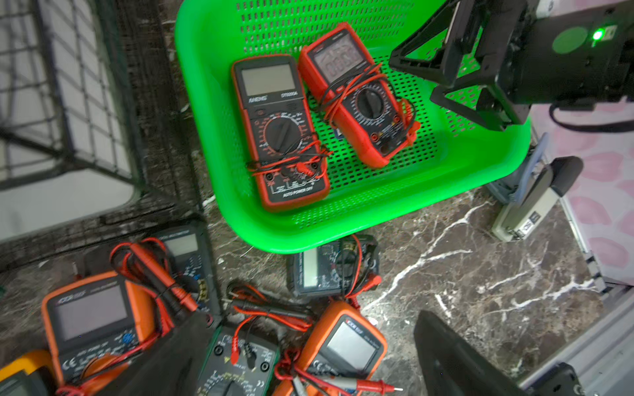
Which of the small black multimeter at <324, 266> or the red multimeter at <373, 122> leaves more empty space between itself and the top of the image?
[A] the red multimeter
[B] the small black multimeter
[B]
Using top-left origin pixel coordinates, which of the red multimeter at <373, 122> or the small black multimeter at <324, 266> has the minimum vertical coordinate?
[A] the red multimeter
[B] the small black multimeter
[A]
